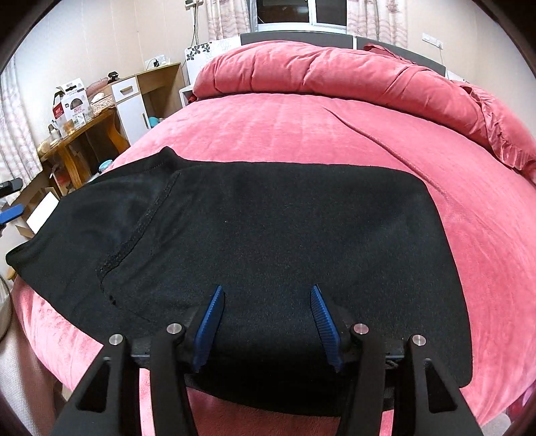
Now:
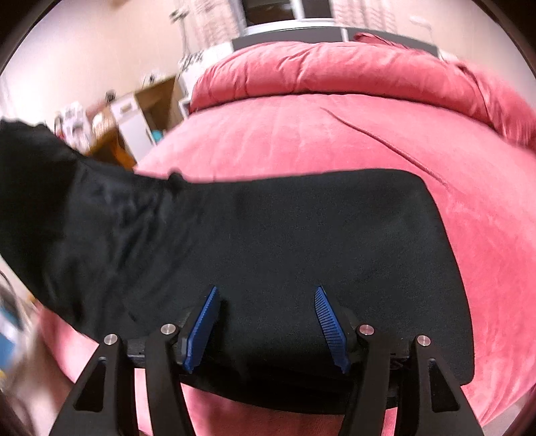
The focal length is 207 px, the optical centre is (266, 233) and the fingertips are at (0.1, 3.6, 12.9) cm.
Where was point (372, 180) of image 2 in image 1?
[376, 178]
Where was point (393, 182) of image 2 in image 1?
[397, 183]
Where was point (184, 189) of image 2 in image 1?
[179, 168]
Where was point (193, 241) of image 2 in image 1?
[187, 226]
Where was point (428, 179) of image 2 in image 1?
[428, 187]
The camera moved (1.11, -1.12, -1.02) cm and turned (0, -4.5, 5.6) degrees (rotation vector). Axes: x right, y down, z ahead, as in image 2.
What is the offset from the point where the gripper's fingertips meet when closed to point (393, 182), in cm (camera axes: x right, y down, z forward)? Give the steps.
Match in image 1: (397, 183)
Lens distortion: too large to triangulate
Depth ≈ 15.1 cm
Right of the camera ≈ 11.1 cm
Down from the camera ≈ -4.4 cm
From the fingertips = (right, down, depth) - fingertips = (11.1, -4.4, 15.1) - (0.1, 3.6, 12.9) = (11.0, -8.0, 2.2) cm
Is that point where the fingertips would close? no
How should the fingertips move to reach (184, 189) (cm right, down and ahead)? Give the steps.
Match in image 1: (179, 168)
Lens distortion: too large to triangulate
Depth ≈ 22.4 cm
Right of the camera ≈ -9.6 cm
Down from the camera ≈ -5.2 cm
From the fingertips = (right, down, depth) - fingertips = (-9.6, -5.2, 22.4) - (0.1, 3.6, 12.9) = (-9.7, -8.8, 9.5) cm
Is that point where the fingertips would close? no
